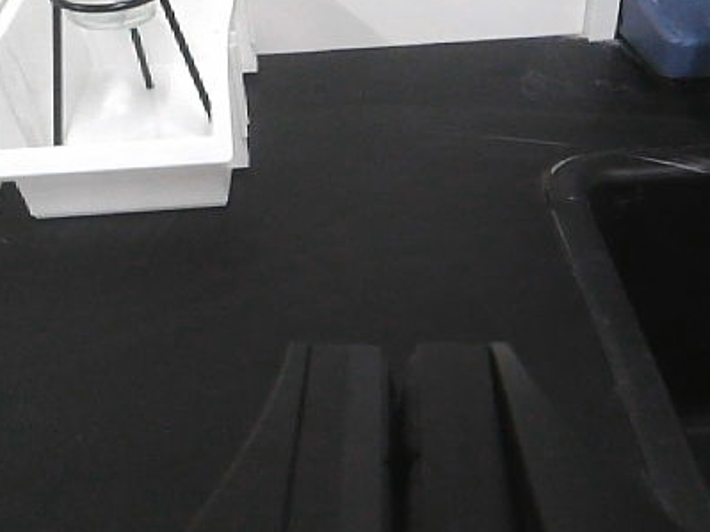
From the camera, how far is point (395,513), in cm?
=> Roughly 9 cm.
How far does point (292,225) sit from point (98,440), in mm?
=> Roughly 185 mm.
